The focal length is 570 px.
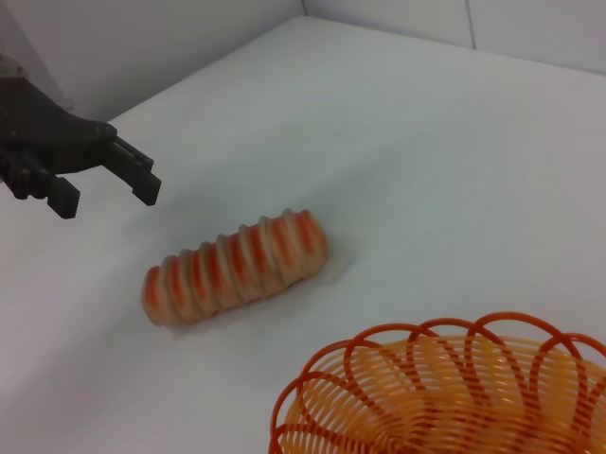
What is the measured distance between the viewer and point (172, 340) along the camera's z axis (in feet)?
1.385

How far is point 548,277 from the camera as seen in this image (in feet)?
1.140

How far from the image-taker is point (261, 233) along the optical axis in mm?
415

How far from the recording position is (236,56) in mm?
895

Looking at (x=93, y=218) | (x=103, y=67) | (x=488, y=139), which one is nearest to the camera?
(x=488, y=139)

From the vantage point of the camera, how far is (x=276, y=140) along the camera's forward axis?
61.9cm

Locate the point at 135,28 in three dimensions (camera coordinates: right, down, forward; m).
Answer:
(-0.257, -0.297, 0.859)

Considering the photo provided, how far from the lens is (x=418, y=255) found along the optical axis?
40.1cm

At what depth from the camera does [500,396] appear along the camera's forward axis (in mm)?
287

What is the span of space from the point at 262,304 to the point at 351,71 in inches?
14.84

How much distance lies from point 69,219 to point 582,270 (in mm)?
522

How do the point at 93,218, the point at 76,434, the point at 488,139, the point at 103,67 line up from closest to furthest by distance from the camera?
the point at 76,434 → the point at 488,139 → the point at 93,218 → the point at 103,67

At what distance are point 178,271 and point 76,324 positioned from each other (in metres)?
0.130

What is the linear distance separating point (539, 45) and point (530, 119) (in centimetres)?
10.6

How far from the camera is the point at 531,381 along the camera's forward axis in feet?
0.924

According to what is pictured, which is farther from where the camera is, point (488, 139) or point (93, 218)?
point (93, 218)

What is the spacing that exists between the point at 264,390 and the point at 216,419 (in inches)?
1.32

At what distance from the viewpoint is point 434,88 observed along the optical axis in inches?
23.02

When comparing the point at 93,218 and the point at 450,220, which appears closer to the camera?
the point at 450,220

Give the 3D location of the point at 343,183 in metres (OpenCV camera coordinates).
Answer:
(0.030, -0.040, 0.507)

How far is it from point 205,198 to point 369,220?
195mm

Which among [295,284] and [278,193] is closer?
[295,284]

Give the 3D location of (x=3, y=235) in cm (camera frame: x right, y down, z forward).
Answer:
(-35.3, 0.9, 66.8)
